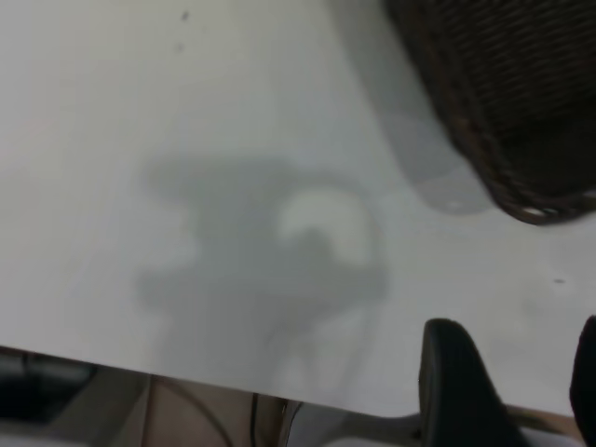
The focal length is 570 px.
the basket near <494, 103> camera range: 37.2 cm
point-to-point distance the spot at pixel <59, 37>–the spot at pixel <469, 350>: 33.9 cm
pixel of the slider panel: not visible
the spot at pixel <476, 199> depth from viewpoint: 38.3 cm
